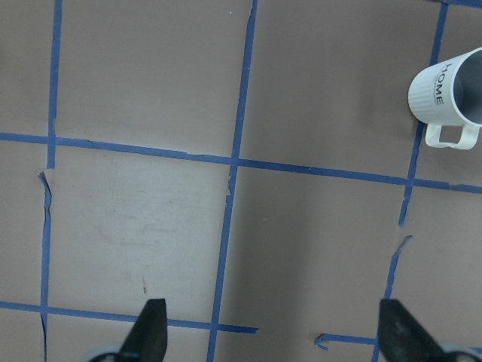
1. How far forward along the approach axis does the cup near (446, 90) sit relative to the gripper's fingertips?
Approx. 0.230 m.
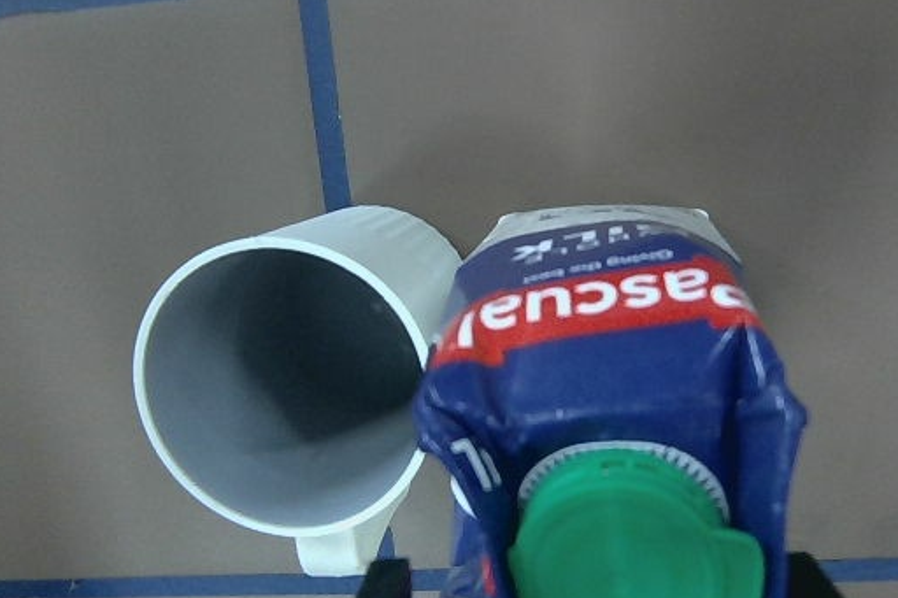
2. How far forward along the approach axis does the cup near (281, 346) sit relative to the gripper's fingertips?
Approx. 0.144 m.
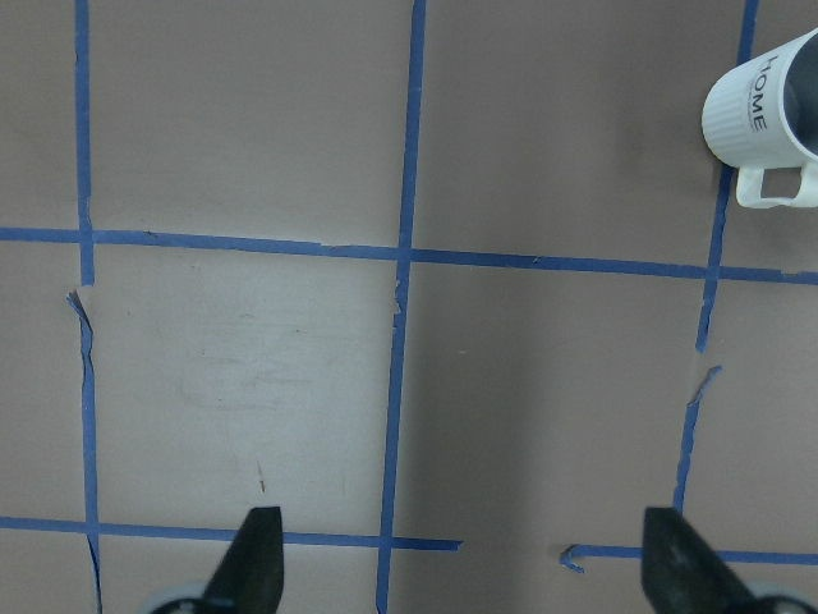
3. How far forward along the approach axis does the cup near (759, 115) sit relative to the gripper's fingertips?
Approx. 0.230 m.
